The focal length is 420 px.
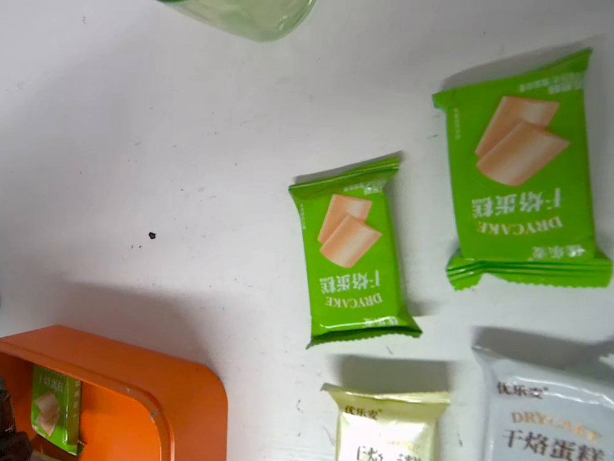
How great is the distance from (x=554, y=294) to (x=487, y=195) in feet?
0.150

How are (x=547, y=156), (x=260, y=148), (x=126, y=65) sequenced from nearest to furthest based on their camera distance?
(x=547, y=156) < (x=260, y=148) < (x=126, y=65)

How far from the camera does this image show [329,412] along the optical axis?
22.9 cm

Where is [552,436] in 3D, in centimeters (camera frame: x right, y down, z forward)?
(9.0, 7.4, 18.6)

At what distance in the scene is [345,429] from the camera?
211mm

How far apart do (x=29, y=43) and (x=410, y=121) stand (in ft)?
1.023

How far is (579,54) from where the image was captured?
188 millimetres

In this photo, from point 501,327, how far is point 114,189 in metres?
0.240

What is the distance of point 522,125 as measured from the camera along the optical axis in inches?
7.46

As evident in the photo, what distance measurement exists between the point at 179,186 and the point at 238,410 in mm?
134

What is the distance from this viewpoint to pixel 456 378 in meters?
0.209

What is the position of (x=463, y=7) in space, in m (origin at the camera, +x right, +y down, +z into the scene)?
(0.064, -0.090, 0.209)

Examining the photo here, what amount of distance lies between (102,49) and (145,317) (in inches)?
7.22

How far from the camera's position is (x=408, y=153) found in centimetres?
21.6

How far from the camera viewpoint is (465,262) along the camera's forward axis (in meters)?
0.198

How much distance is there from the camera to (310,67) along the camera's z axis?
0.233 m

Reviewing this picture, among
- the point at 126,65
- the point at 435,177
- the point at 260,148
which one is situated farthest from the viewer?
the point at 126,65

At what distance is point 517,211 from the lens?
18.9 cm

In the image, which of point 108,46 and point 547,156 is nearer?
point 547,156

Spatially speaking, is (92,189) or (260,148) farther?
(92,189)

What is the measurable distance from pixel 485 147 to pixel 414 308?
0.072m

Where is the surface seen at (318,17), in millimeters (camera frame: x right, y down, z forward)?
(3, -103, 232)

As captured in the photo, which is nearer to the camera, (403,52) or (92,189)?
(403,52)
